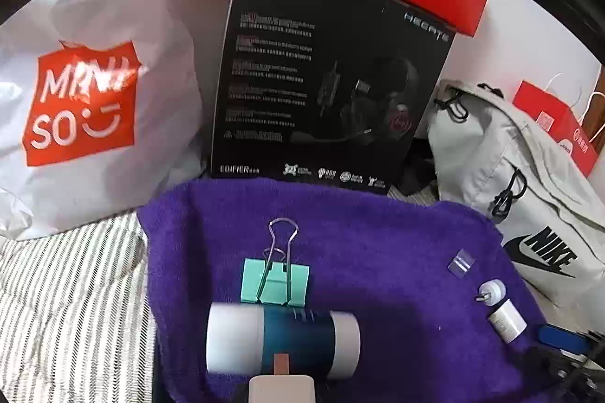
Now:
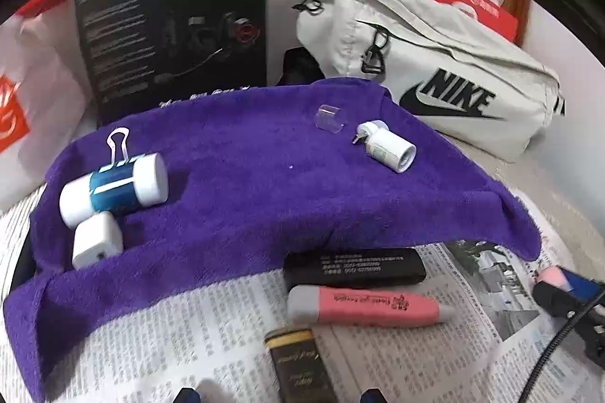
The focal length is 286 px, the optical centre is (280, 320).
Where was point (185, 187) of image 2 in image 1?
hidden
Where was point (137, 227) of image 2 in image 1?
hidden
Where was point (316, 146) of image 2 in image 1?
[451, 300]
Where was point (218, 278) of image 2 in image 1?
out of view
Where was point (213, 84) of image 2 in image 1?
[345, 166]
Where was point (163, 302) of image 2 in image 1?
out of view
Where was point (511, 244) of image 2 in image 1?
out of view
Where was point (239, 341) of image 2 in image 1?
out of view
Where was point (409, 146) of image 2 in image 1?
[524, 327]
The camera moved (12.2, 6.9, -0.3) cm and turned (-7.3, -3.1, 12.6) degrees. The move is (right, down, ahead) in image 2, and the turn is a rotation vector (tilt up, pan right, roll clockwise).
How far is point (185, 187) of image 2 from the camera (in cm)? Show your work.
In image 1: hidden, so can't triangulate
Depth ~ 18.2 cm
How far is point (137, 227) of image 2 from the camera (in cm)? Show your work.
In image 1: hidden, so can't triangulate
Depth ~ 16.5 cm
